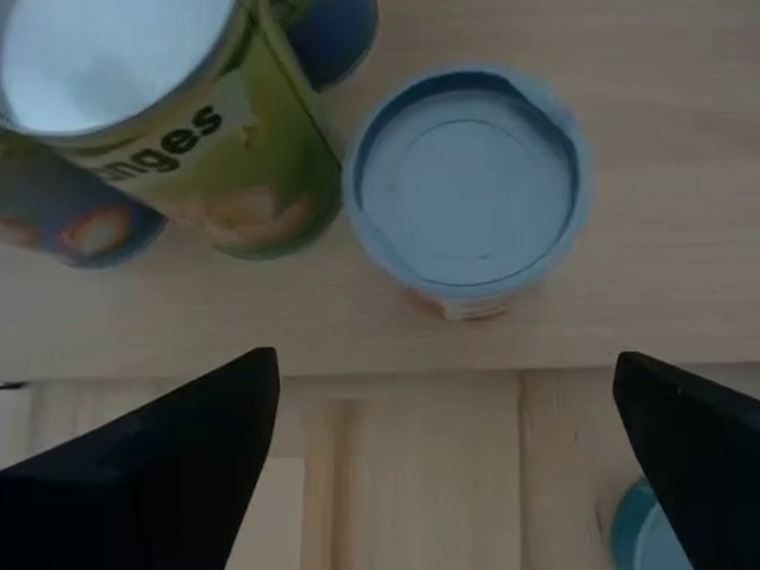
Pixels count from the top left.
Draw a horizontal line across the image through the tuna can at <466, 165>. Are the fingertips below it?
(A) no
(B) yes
B

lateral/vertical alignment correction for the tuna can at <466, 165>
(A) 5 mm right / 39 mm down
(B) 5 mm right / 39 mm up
B

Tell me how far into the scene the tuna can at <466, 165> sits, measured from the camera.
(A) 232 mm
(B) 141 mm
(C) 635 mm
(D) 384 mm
B

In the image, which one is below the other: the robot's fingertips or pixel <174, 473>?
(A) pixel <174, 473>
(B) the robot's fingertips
A

